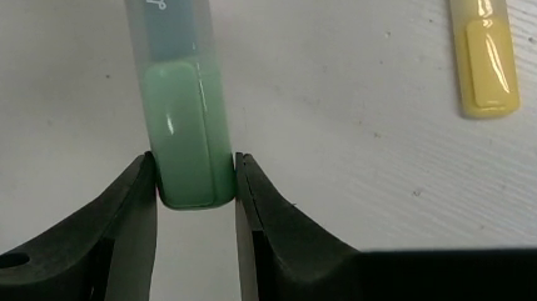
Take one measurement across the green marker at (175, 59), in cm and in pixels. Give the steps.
True span ≈ 2.2 cm
Edge pixels: (136, 66), (214, 53)
Span in pixels = √((214 - 136)² + (66 - 53)²) = 79 px
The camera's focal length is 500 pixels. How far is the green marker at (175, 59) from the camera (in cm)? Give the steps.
Depth = focal length × true span / span in pixels = 500 × 2.2 / 79 = 13.9 cm
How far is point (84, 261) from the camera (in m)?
0.072
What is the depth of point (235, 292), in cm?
28.2
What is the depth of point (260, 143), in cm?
28.0
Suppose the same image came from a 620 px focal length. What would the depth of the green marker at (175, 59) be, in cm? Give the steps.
Depth = focal length × true span / span in pixels = 620 × 2.2 / 79 = 17.3 cm
